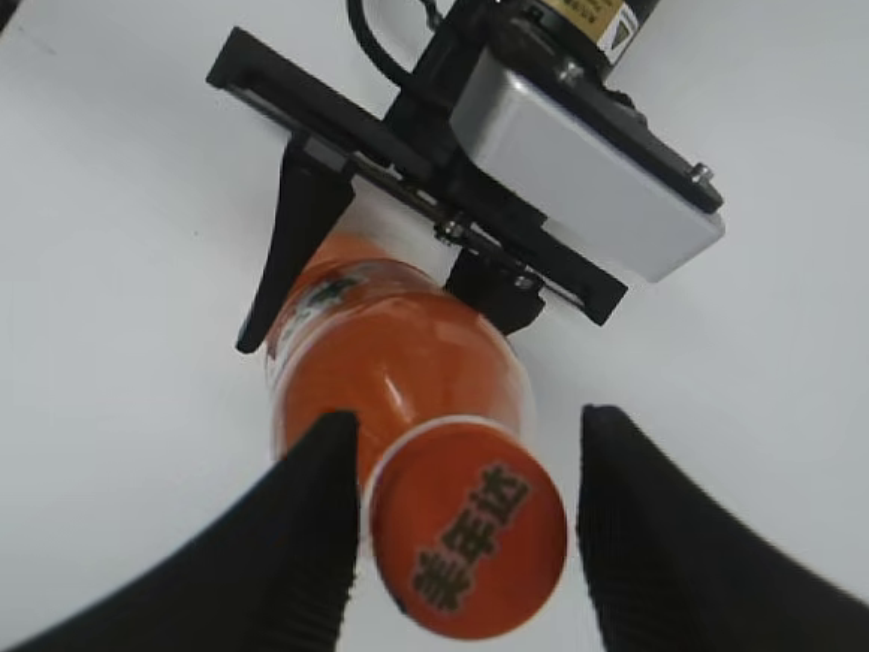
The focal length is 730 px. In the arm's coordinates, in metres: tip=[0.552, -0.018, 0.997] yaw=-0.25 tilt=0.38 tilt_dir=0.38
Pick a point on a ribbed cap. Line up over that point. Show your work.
Ribbed cap: at (467, 546)
Where the gripper would land: (474, 469)
Offset right in the image ≈ -0.006 m
Offset up in the image ≈ -0.004 m
Image right, in the arm's axes = (cos(yaw), sin(yaw)) = (cos(-0.25), sin(-0.25)) = (0.969, -0.247)
Image up, in the arm's axes = (-sin(yaw), cos(yaw)) = (0.247, 0.969)
Move = offset right * image right + offset up * image up = -0.006 * (0.969, -0.247) + (-0.004) * (0.247, 0.969) = (-0.007, -0.002) m
New position = tip + move = (0.552, -0.018) + (-0.007, -0.002) = (0.545, -0.020) m
Length of the move = sqrt((-0.007)^2 + (-0.002)^2) = 0.007 m
Lined up before moving (within 0.02 m)? 0.007 < 0.02, so yes
